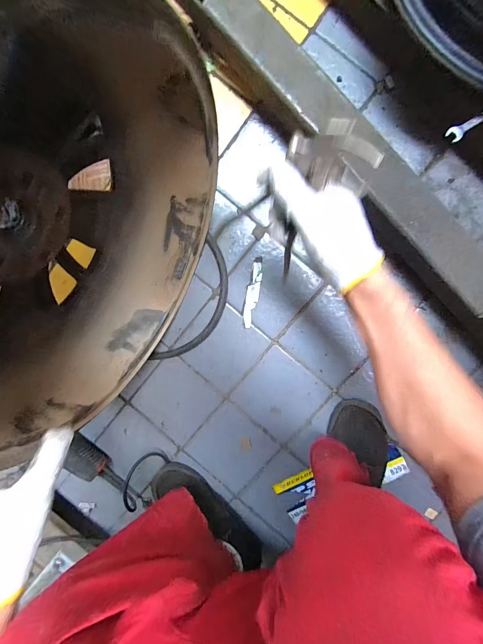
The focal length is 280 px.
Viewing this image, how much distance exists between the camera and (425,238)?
16.30 inches

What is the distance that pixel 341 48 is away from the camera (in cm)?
47.0

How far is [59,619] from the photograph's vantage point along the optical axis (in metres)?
0.221

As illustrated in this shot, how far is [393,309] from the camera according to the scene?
28.8cm

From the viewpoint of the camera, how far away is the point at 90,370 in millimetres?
447

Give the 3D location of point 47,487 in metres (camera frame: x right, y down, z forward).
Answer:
(-0.184, 0.157, 0.266)

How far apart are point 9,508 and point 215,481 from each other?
15.35 inches

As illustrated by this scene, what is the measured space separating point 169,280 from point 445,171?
516 millimetres

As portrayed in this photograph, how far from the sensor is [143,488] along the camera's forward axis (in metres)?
0.599

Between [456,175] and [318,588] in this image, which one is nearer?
[318,588]

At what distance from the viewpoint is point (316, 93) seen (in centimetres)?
41.2

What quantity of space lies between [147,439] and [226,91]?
0.699 meters

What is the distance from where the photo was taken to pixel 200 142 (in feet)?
1.240

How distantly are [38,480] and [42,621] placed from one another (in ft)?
0.337

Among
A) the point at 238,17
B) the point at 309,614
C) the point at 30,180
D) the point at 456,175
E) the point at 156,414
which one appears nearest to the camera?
the point at 309,614

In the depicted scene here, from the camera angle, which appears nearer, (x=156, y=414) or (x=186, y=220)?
(x=186, y=220)

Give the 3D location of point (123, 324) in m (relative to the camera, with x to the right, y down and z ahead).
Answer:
(-0.215, 0.005, 0.510)

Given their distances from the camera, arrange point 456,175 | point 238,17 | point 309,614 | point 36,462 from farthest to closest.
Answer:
point 456,175 > point 238,17 > point 36,462 > point 309,614

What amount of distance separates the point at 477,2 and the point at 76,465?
920mm

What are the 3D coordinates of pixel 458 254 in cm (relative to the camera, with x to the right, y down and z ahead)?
(31.4, -9.8, 40.7)

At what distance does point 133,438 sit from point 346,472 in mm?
437

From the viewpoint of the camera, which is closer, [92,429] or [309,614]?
[309,614]

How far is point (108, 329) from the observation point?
50.0cm
